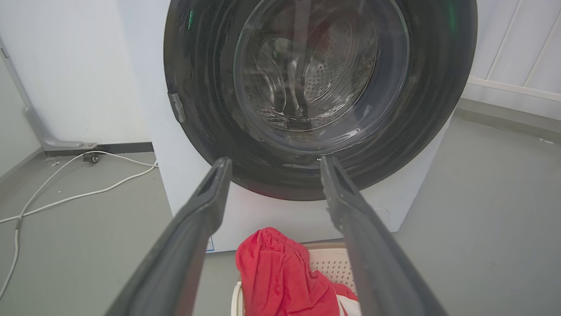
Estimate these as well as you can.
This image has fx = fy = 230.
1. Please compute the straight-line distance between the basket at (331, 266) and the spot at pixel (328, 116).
distance from the basket at (331, 266) to the spot at pixel (328, 116) is roughly 13.7 inches
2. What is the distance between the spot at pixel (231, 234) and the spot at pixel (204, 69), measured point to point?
A straight line from the spot at pixel (231, 234) to the spot at pixel (204, 69) would be 16.5 inches long.
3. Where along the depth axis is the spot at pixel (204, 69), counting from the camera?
From the lens, the spot at pixel (204, 69) is about 13.4 inches away.
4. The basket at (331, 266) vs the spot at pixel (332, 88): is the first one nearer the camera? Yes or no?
No.
